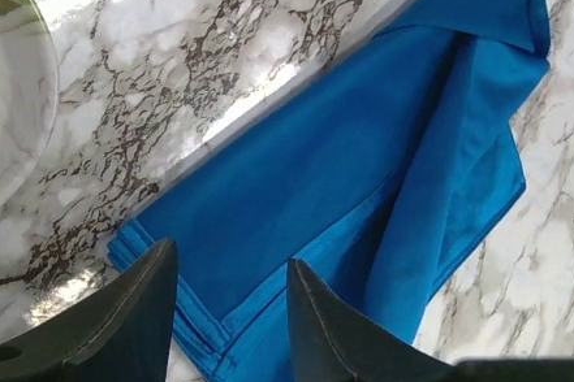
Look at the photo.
required lateral move for the cloth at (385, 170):
right
the cloth forward distance from tips along the approach axis (meters):
0.088
